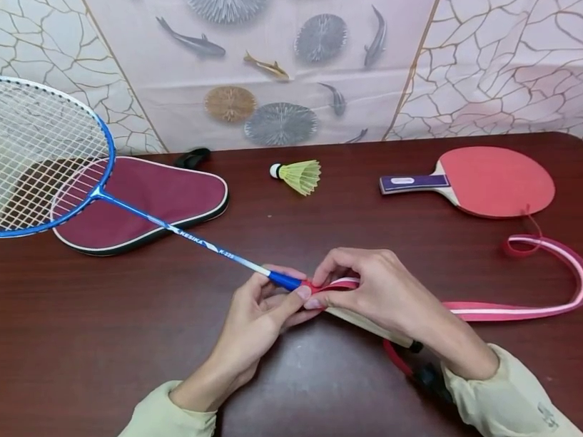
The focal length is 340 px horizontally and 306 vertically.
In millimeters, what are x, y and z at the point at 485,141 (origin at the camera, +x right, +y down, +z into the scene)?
(330, -146, 626)

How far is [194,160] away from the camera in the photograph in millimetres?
593

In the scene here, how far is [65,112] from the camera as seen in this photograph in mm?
384

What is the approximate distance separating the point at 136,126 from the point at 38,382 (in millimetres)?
438

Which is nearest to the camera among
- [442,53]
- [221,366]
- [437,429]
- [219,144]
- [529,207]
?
[221,366]

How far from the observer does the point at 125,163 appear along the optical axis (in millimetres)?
582

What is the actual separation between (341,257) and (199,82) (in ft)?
1.092

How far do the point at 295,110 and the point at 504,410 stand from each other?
46.2 centimetres

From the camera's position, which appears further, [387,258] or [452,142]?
[452,142]

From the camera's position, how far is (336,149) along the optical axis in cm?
63.9

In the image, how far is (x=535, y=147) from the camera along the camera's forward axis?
0.619m

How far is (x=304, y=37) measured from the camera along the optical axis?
0.419 m

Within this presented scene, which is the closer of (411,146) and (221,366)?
(221,366)

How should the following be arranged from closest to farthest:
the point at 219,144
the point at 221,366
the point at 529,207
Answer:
the point at 221,366
the point at 529,207
the point at 219,144

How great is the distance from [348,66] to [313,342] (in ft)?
1.326

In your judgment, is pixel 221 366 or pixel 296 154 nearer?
pixel 221 366

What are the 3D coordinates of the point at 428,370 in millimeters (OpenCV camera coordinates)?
(146, 182, 391)

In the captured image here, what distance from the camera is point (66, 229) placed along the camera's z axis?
0.529 metres

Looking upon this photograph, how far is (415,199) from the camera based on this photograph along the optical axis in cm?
57.3

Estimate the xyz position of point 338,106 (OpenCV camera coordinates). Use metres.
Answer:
(0.070, -0.188, 0.530)

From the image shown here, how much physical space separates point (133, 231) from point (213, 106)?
0.253m

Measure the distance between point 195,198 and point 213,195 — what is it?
3.1 cm

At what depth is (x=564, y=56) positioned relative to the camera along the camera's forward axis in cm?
46.9
